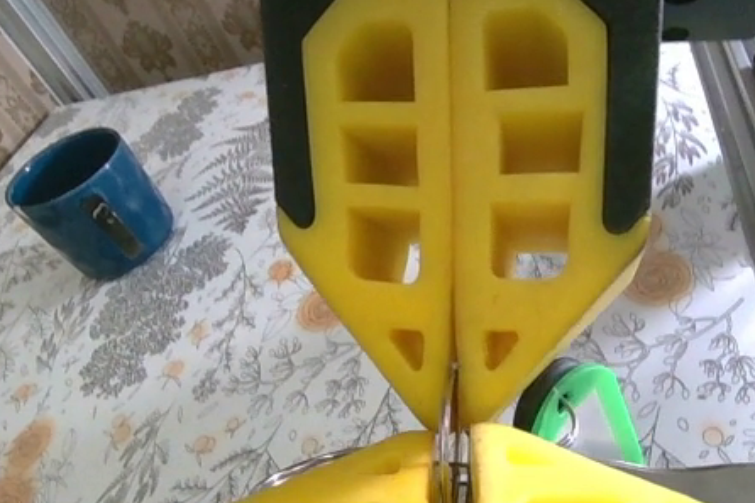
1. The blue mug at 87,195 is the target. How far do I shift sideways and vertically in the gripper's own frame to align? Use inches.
The in-plane displacement from the gripper axis to the blue mug at 87,195 amounts to 9.7 inches to the left and 4.4 inches down.
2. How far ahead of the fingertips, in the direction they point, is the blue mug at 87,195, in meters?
Along the tool axis, the blue mug at 87,195 sits beyond the tool tip by 0.342 meters.
